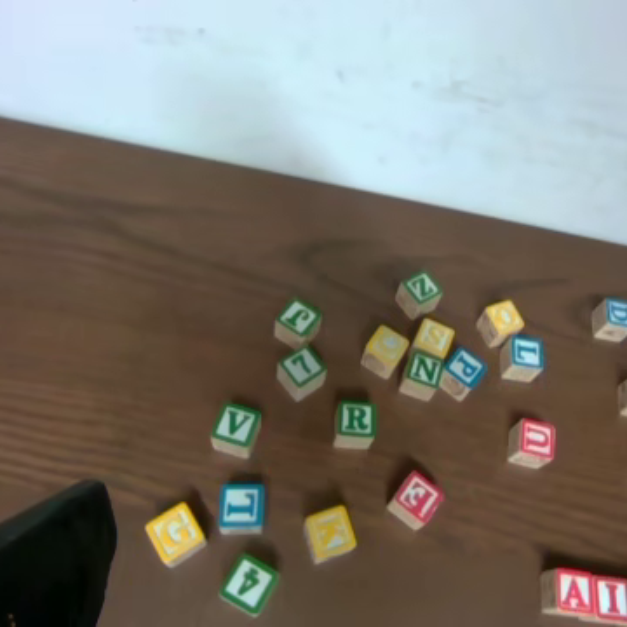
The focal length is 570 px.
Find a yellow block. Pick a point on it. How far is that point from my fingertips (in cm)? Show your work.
Where the fingertips would meet: pixel (381, 514), depth ≈ 9.5 cm
Yellow block: pixel (331, 537), depth ≈ 40.6 cm
Ahead = object depth - fingertip depth = 40.6 - 9.5 = 31.1 cm
Right of the fingertips ≈ -3.9 cm
Down from the fingertips ≈ 12.7 cm
Straight-line distance = √(ahead² + right² + down²) = √(31.1² + (-3.9)² + 12.7²) = 33.8 cm
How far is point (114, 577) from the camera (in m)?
0.39
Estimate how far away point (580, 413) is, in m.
0.53
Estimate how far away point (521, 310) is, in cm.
57.5
